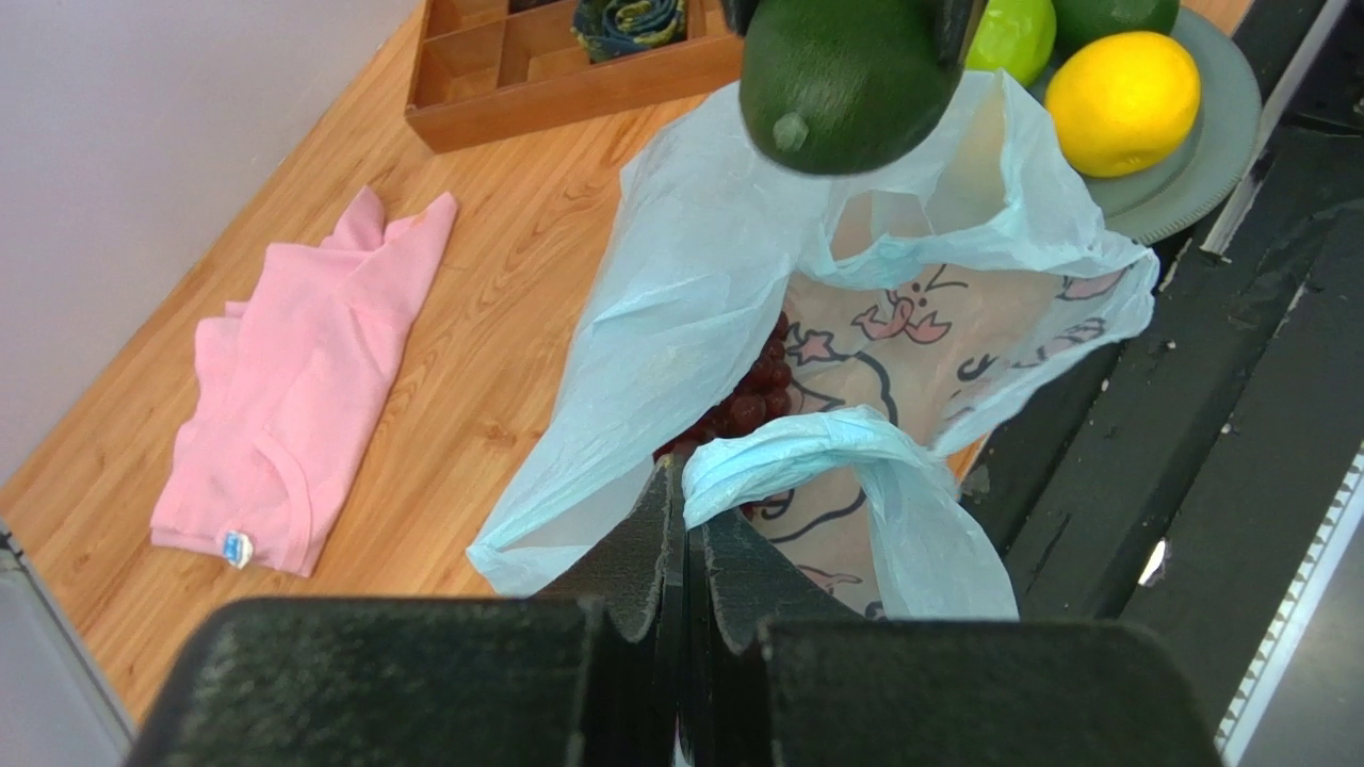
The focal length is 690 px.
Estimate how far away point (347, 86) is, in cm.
71.2
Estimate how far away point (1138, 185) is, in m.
0.42
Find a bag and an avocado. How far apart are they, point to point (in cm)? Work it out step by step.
Bag: pixel (705, 289), depth ≈ 25.0 cm
Avocado: pixel (840, 80), depth ≈ 15.1 cm
Offset across the image ≈ 4.2 cm
Depth offset = 25.0 − 15.1 = 9.9 cm
Straight-line distance = √(offset across the image² + depth offset²) = √(4.2² + 9.9²) = 10.8 cm
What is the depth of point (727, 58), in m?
0.53
